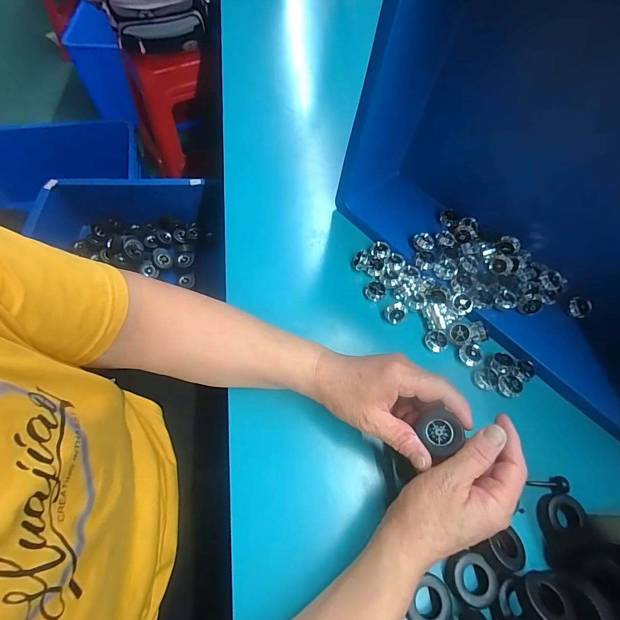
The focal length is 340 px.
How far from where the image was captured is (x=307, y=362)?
31.6 cm

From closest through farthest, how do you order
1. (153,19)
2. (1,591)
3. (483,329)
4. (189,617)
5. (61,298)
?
(1,591) < (61,298) < (483,329) < (189,617) < (153,19)

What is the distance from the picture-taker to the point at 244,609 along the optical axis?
27.1 centimetres

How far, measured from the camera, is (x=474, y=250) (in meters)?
0.426

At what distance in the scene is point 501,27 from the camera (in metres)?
0.364

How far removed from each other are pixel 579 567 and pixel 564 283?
29.0cm

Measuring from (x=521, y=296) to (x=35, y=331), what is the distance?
471mm

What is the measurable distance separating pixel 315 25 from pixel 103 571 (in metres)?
1.419

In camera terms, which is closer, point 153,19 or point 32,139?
point 153,19

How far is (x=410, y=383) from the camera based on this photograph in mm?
280

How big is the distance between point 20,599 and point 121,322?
0.184 metres

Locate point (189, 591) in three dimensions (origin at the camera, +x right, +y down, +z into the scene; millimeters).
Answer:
(-160, 373, 456)

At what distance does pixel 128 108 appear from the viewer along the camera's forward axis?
5.462 ft

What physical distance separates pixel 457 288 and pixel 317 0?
43.11 inches

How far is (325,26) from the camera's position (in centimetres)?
111.4

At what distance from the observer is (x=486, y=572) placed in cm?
29.0

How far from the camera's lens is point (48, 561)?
202 mm

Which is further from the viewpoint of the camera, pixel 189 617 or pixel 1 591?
pixel 189 617

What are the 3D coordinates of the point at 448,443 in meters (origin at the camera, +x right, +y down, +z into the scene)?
(0.114, 0.109, 0.282)

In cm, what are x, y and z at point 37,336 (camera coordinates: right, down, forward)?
(-19.5, 1.9, 24.6)

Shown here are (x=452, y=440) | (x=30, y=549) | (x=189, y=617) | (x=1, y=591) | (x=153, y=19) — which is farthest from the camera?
(x=153, y=19)

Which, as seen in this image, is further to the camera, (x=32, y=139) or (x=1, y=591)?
(x=32, y=139)

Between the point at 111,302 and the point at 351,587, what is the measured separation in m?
0.287
